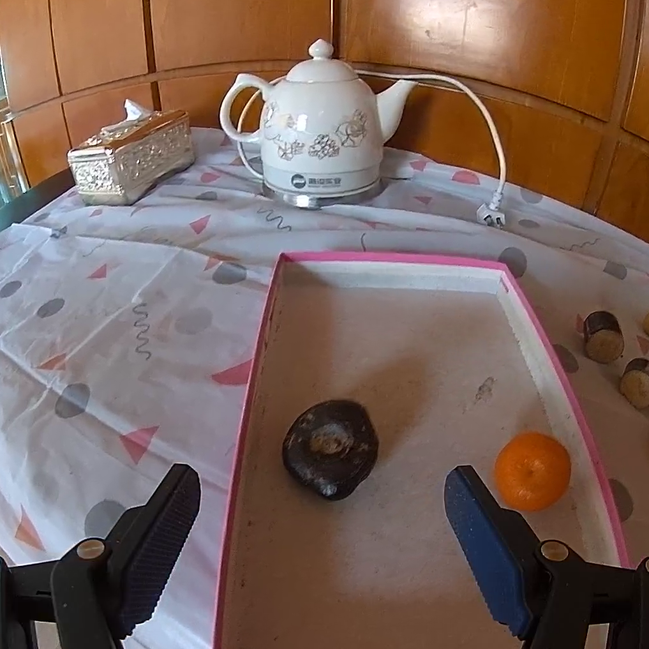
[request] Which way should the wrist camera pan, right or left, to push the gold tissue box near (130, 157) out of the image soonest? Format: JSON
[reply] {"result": "right"}
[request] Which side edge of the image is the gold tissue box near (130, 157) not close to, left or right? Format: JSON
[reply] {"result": "right"}
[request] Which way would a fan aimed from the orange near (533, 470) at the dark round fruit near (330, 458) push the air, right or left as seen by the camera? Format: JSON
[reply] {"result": "left"}
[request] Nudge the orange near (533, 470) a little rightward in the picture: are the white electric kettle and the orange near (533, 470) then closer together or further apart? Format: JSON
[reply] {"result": "further apart"}
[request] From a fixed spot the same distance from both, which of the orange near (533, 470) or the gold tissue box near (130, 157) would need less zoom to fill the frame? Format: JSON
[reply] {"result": "the gold tissue box"}
